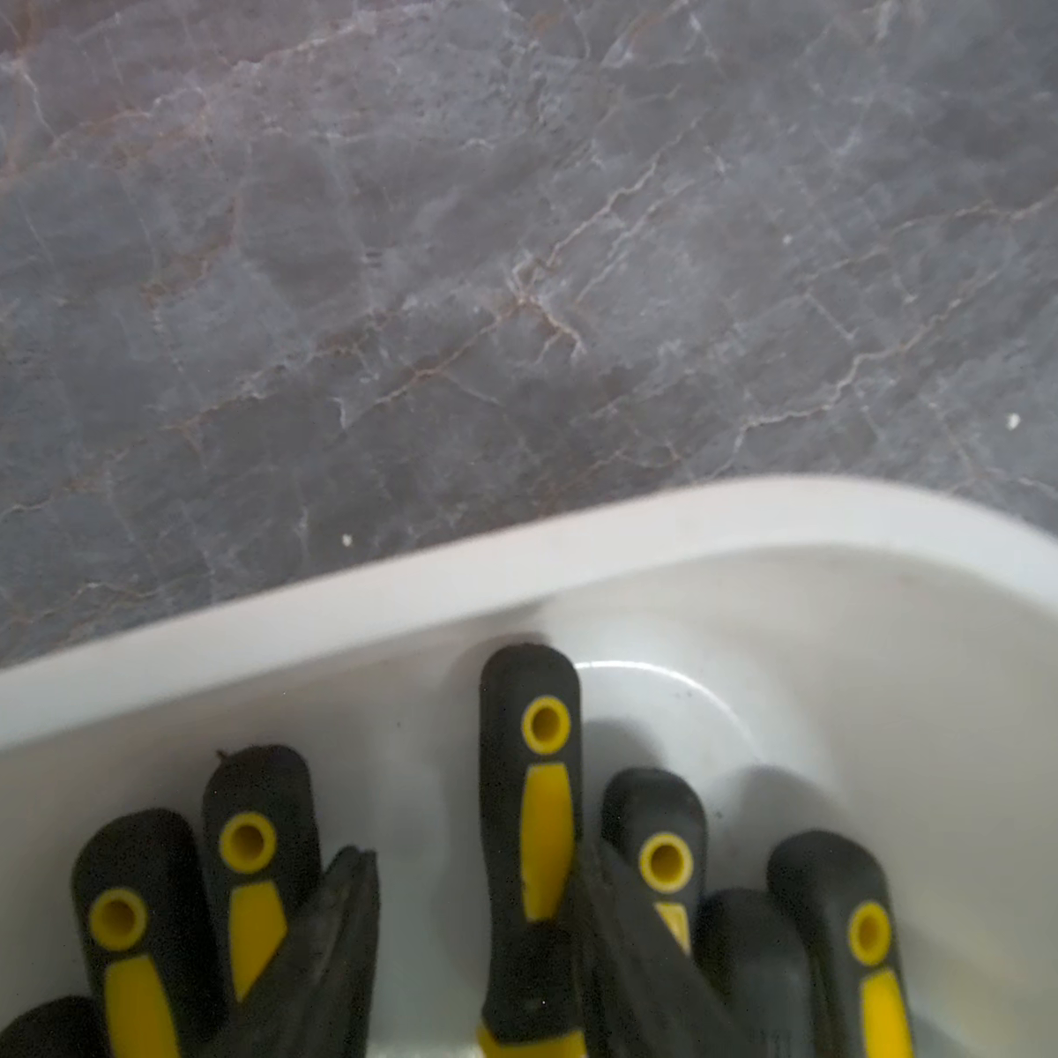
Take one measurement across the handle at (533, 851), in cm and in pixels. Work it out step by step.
Actual size ≈ 1.5 cm
Edges: (482, 851), (574, 851)
Size in the image = 574 − 482 = 92 px
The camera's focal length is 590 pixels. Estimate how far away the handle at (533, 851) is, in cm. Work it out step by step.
Distance = focal length × actual size / size in the image = 590 × 1.5 / 92 = 9.6 cm
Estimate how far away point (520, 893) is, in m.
0.092
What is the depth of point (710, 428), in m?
0.118
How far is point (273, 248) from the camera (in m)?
0.119
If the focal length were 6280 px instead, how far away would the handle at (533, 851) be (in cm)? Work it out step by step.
Distance = focal length × actual size / size in the image = 6280 × 1.5 / 92 = 102.4 cm
